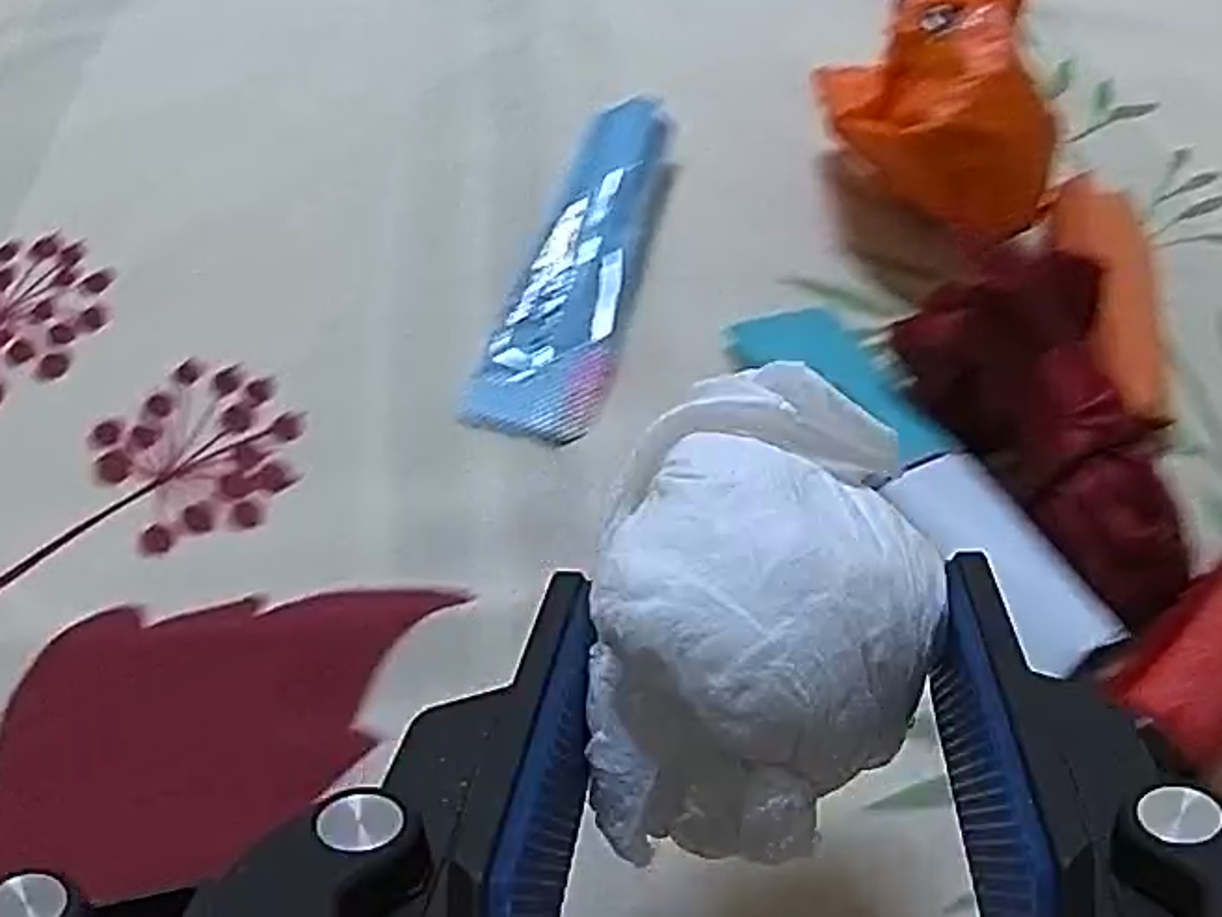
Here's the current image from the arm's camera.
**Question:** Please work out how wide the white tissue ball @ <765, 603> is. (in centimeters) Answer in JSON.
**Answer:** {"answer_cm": 3.1}

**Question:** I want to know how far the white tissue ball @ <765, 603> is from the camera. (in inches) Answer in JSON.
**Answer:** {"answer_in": 3.9}

